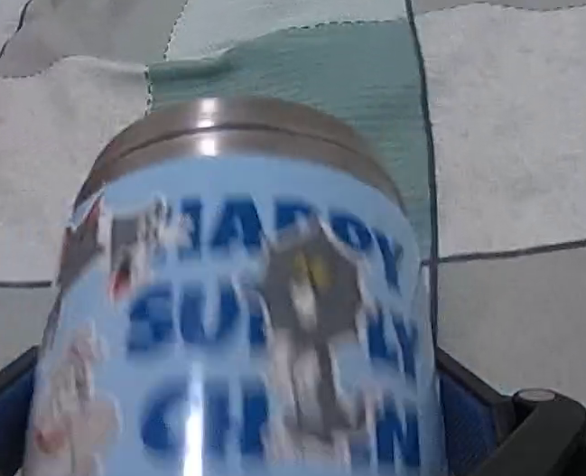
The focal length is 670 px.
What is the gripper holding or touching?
The gripper seems to have a printed metal-rimmed container between its jaws.

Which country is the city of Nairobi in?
Nairobi is in Kenya.

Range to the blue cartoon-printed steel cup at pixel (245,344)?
~0.085 meters

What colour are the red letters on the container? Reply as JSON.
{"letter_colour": "blue", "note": "the letters are not red"}

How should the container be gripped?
Firmly around its sides, kept steady

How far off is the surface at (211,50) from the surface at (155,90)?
~0.027 meters

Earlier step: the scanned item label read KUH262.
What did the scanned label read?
The scanned label read KUH262.

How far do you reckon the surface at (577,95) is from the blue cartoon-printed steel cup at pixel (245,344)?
~0.164 meters

